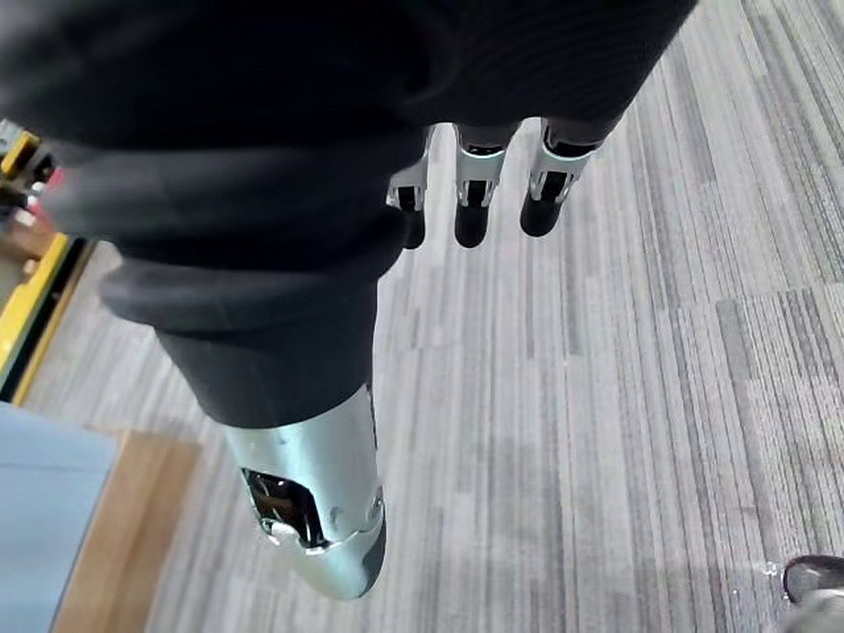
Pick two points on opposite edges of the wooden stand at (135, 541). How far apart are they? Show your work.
Actual size ≈ 18.6 cm
Opposite edges: (89, 527), (166, 551)
Size in pixels = sqrt((166 - 89)^2 + (551 - 527)^2) = 81 px
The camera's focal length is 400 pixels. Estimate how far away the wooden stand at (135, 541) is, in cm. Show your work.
Distance from the camera = focal length * actual size / size in pixels = 400 * 18.6 / 81 = 91.9 cm
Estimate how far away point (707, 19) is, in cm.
74.9
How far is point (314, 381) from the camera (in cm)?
6.2
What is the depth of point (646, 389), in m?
0.56
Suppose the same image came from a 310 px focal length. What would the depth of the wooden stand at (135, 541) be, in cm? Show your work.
Distance from the camera = focal length * actual size / size in pixels = 310 * 18.6 / 81 = 71.2 cm
